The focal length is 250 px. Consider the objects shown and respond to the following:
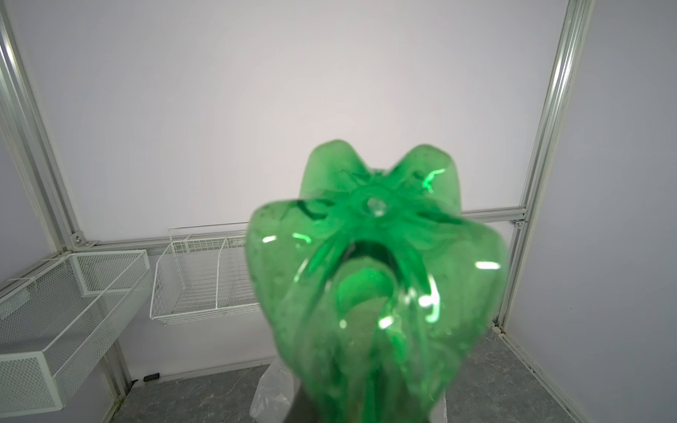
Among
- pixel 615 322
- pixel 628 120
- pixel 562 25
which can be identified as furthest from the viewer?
pixel 562 25

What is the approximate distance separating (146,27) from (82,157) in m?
0.285

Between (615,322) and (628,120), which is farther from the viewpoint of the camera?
(615,322)

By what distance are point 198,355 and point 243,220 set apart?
0.420 m

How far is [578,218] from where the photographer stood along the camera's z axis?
0.636 m

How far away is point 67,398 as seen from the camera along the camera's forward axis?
0.403 meters

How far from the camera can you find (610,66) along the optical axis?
1.803ft

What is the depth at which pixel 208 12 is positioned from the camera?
0.499m

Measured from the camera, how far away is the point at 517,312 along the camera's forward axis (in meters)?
0.844

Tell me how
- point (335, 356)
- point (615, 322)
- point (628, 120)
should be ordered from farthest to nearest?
point (615, 322) > point (628, 120) > point (335, 356)

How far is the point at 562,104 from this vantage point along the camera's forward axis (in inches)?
25.73

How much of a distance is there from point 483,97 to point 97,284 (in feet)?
3.388

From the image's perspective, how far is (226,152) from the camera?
0.590m

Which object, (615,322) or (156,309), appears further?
(615,322)

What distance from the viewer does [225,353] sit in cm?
77.8

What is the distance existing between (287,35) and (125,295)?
0.599 m

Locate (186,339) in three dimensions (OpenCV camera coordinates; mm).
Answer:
(-426, 335, 743)

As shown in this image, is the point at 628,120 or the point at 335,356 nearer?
the point at 335,356

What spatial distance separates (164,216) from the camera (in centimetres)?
61.6

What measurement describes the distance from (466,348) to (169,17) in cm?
67.8

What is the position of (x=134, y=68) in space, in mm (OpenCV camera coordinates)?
(-403, -265, 513)

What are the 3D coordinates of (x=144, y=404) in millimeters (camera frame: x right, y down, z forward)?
(-491, 458, 683)

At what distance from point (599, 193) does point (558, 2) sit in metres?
0.460
